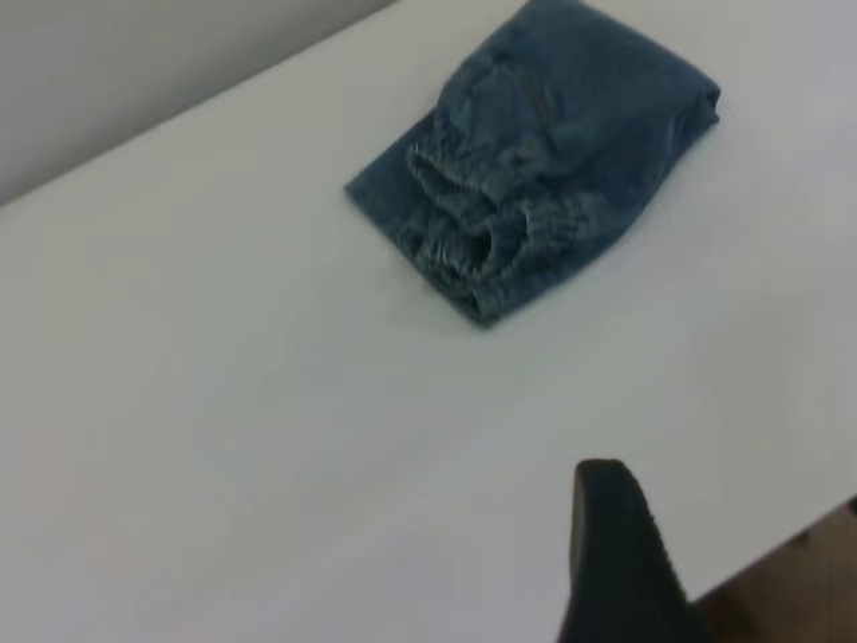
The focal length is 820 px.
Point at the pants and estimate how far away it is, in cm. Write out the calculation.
Location: (548, 148)
Edge pixels: (423, 276), (646, 37)
Apparent size = sqrt((646 - 423)^2 + (276 - 37)^2) = 327 px
Physical size: about 26.4 cm
Distance from the camera = focal length * physical size / apparent size = 820 * 26.4 / 327 = 66.2 cm
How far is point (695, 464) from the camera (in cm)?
52.4
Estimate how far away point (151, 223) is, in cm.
68.5
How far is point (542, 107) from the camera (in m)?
0.637
